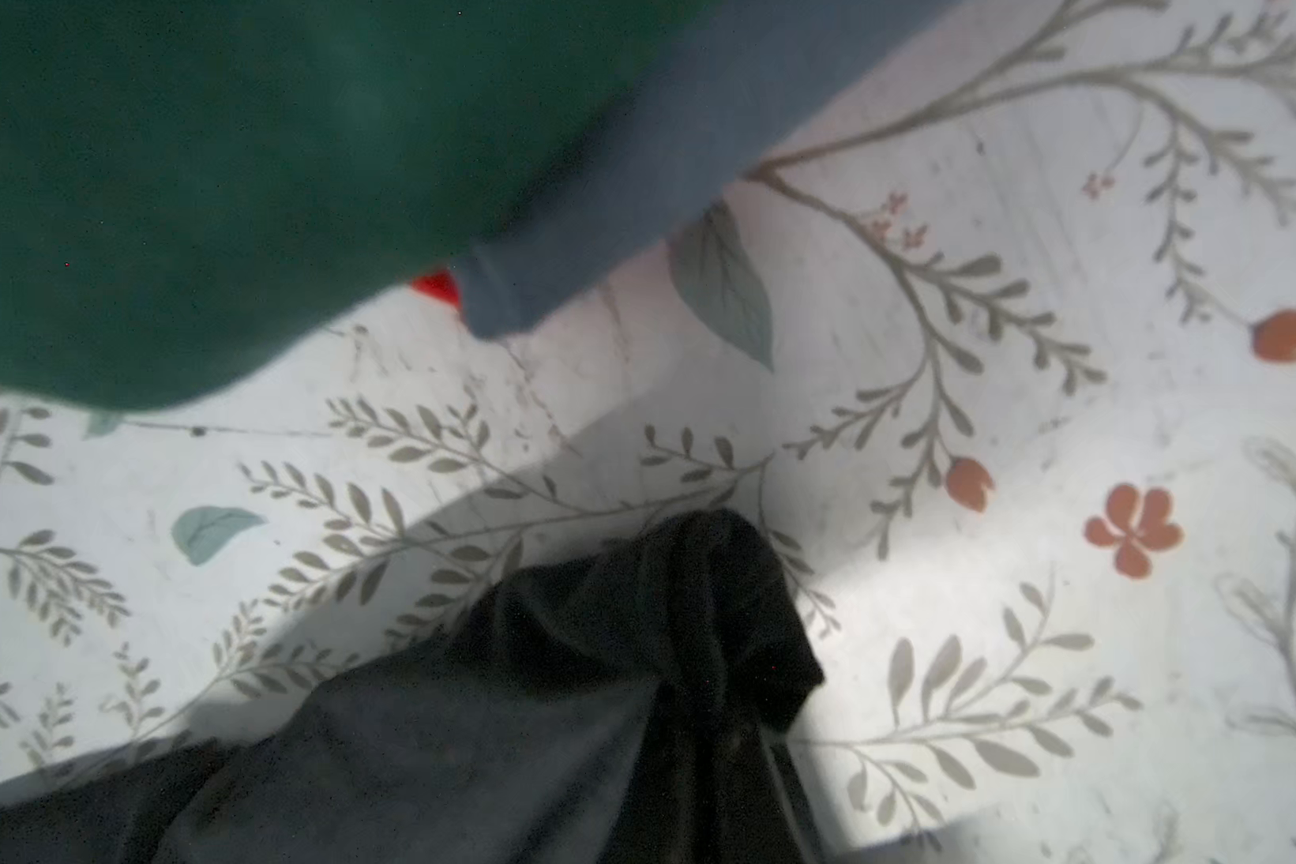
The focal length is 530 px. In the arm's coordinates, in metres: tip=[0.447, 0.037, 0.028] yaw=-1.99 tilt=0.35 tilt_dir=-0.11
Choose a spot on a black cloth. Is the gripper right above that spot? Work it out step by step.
Black cloth: at (563, 740)
Spot straight below the gripper: (711, 637)
Error right in the picture ≈ -0.030 m
Error up in the picture ≈ -0.020 m
Picture right, in the arm's axes = (cos(yaw), sin(yaw)) = (cos(-1.99), sin(-1.99)) = (-0.407, -0.913)
Picture up, in the arm's axes = (-sin(yaw), cos(yaw)) = (0.913, -0.407)
Move = error right × picture right + error up × picture up = -0.030 × (-0.407, -0.913) + (-0.020) × (0.913, -0.407) = (-0.006, 0.036) m
Goal = tip + move = (0.447, 0.037) + (-0.006, 0.036) = (0.441, 0.073) m
Distance to move = √((-0.006)² + 0.036²) = 0.036 m
Lined up (within 0.02 m)? 0.036 ≥ 0.02, so no
